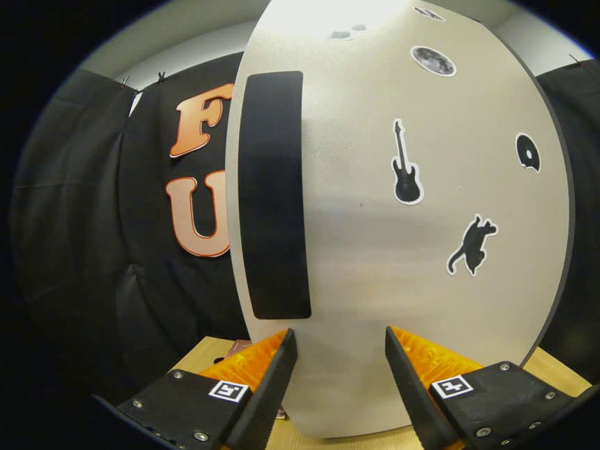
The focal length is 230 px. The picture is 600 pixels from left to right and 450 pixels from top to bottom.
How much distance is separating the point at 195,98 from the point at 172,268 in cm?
82.6

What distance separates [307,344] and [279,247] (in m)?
0.09

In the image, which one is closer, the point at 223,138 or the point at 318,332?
the point at 318,332

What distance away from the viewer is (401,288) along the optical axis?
0.14m

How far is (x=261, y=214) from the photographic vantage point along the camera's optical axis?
137 millimetres

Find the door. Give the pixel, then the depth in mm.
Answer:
(411,267), 139 mm

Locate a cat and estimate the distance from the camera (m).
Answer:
(473, 244), 0.132 m

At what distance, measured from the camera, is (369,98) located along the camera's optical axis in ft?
0.43

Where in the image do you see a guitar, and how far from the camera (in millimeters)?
(406, 165), 134 millimeters

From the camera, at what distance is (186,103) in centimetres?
74.5

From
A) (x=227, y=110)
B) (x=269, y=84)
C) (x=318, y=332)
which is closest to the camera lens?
(x=269, y=84)

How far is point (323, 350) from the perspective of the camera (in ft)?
0.50

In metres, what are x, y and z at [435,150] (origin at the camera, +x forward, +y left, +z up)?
(0.130, -0.095, 0.063)

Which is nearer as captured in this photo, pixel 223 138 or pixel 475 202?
pixel 475 202

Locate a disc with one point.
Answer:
(527, 153)

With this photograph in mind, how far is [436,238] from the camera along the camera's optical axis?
136 millimetres

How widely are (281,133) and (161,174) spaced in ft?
2.89

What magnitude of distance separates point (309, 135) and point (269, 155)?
0.102 ft

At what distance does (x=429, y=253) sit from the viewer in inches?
5.39

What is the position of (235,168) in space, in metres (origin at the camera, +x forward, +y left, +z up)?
(0.140, 0.045, 0.043)

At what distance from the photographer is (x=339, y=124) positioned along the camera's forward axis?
136 mm
